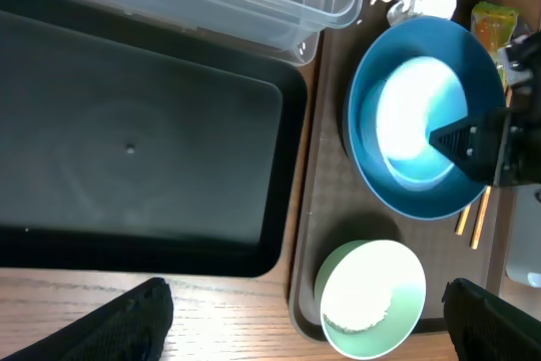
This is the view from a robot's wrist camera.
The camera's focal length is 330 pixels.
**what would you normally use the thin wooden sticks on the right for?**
picking up food, like chopsticks

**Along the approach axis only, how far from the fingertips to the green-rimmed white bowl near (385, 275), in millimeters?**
201 mm

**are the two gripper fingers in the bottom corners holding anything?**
no, they're spread apart with nothing gripped between them.

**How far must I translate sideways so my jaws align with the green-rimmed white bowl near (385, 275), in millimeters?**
Right: 85 mm

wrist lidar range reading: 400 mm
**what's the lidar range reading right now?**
400 mm

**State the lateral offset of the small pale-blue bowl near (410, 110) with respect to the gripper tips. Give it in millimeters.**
Right: 113 mm

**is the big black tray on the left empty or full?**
it's empty

